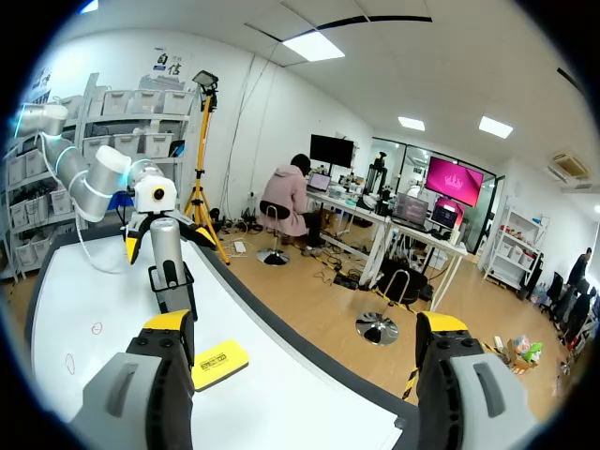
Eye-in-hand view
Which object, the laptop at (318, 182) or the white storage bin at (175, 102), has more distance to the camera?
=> the laptop
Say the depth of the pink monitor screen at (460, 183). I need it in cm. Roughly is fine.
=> It's 146 cm away.
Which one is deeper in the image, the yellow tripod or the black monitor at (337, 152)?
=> That would be the black monitor.
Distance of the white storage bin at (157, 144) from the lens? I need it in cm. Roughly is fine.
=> 131 cm.
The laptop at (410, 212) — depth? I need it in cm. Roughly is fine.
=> About 173 cm.
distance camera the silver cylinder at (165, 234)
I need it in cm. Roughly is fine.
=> 25 cm.
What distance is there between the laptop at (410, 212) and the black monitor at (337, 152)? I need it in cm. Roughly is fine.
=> About 119 cm.
